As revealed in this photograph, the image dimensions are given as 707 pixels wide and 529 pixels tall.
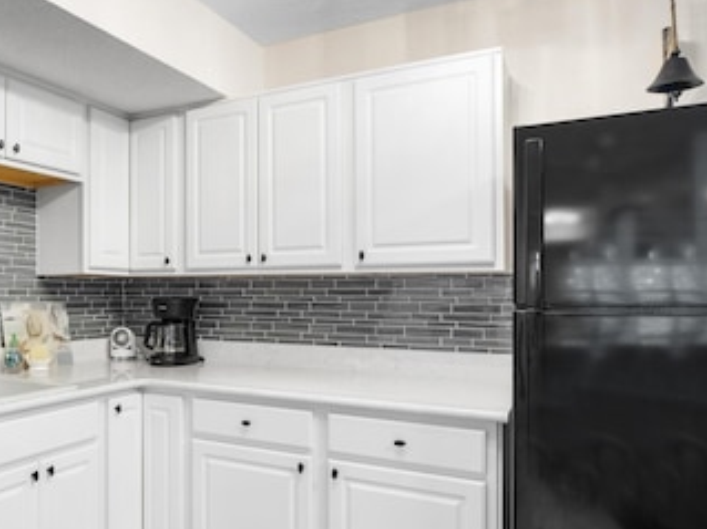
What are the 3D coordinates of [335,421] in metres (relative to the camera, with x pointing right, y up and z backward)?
(-0.07, -0.53, -2.10)

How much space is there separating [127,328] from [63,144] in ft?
3.28

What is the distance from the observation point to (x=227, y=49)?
2.72 meters

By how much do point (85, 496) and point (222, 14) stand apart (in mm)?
1998

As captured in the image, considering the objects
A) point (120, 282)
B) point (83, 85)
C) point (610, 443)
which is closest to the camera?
point (610, 443)

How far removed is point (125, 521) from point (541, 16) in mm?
2490

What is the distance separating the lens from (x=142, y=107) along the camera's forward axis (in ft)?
9.04

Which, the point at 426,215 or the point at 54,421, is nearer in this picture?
the point at 54,421

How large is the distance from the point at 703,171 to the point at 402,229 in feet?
3.23

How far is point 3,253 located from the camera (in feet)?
8.08

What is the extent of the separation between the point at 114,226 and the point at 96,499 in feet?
4.01

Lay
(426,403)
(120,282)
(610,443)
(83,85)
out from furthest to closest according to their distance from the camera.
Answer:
1. (120,282)
2. (83,85)
3. (426,403)
4. (610,443)

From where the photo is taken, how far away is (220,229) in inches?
106

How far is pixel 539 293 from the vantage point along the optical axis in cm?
174

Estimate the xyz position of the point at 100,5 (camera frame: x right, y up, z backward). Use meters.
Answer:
(-0.81, 0.82, -1.94)

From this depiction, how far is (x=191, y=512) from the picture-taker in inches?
89.2

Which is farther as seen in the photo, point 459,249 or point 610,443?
point 459,249

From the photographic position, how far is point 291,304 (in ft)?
9.58

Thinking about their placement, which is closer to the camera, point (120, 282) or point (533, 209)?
point (533, 209)

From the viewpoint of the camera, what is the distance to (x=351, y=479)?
208cm

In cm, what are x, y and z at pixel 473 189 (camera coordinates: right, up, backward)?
(39, 25, -236)

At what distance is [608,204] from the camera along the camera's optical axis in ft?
5.63

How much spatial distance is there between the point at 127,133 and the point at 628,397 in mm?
2276
